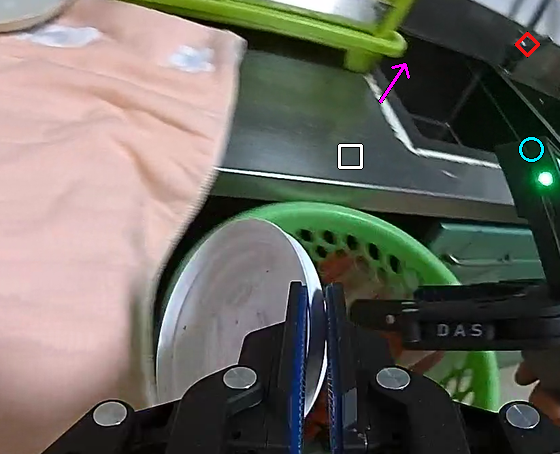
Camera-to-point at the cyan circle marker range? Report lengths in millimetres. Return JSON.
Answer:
{"estimate_mm": 175}
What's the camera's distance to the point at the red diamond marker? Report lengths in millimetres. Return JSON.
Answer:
{"estimate_mm": 716}
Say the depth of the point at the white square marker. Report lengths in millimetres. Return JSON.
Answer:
{"estimate_mm": 401}
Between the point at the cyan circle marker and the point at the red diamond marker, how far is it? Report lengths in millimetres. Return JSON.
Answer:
{"estimate_mm": 756}
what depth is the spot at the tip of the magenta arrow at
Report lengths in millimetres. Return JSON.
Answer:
{"estimate_mm": 804}
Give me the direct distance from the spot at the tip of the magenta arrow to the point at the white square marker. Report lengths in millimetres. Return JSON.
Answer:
{"estimate_mm": 521}
